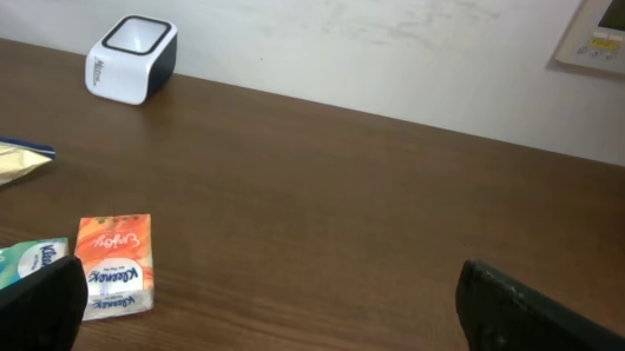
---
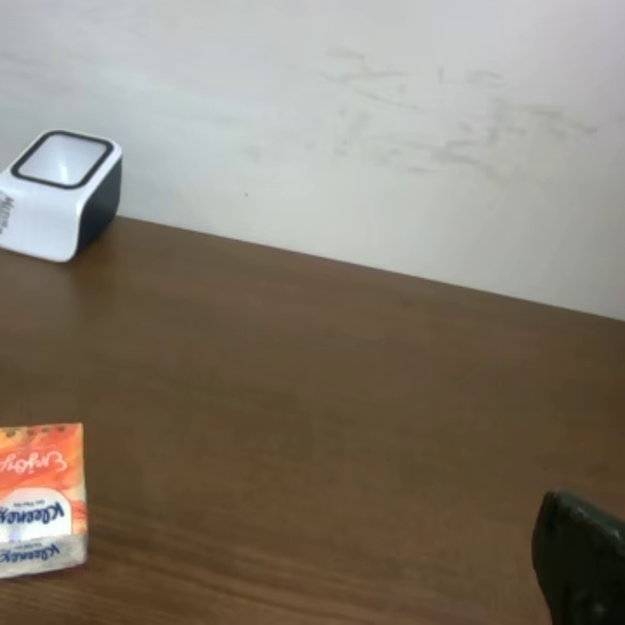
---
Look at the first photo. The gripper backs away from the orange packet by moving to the right.
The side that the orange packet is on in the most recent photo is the left.
